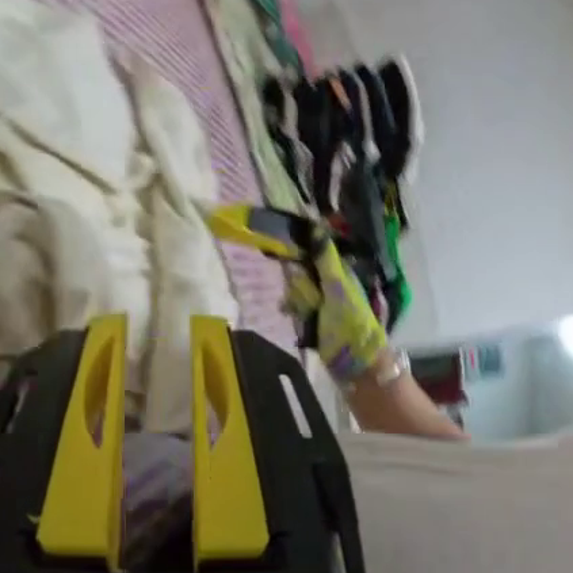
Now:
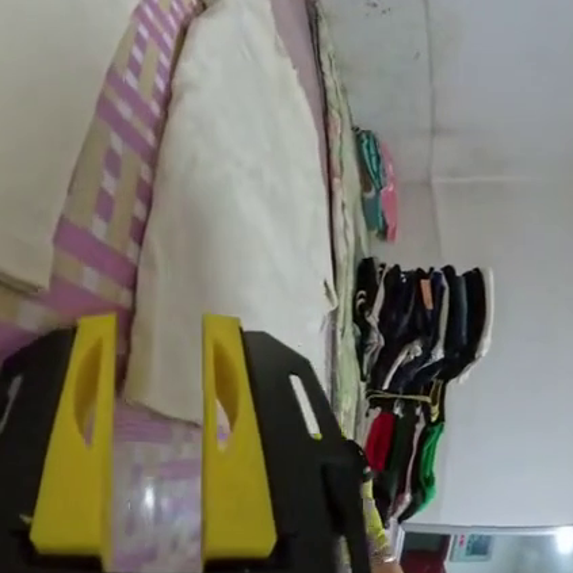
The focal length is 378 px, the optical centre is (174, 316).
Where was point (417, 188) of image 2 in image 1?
[322, 13]
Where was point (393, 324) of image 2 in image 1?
[315, 133]
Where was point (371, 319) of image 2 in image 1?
[289, 132]
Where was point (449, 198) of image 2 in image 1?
[357, 15]
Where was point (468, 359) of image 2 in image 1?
[405, 147]
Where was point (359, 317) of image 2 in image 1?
[276, 134]
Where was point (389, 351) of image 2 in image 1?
[322, 164]
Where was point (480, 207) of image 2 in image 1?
[392, 17]
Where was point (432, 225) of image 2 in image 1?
[347, 45]
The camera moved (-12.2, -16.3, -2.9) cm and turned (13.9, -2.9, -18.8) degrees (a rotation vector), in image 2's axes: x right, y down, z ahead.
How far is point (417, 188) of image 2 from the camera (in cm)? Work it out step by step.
Match in image 1: (322, 13)
Lens distortion: too large to triangulate
Estimated depth ≈ 231.4 cm
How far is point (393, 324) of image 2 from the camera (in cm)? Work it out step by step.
Match in image 1: (315, 133)
Lens distortion: too large to triangulate
Estimated depth ≈ 116.5 cm
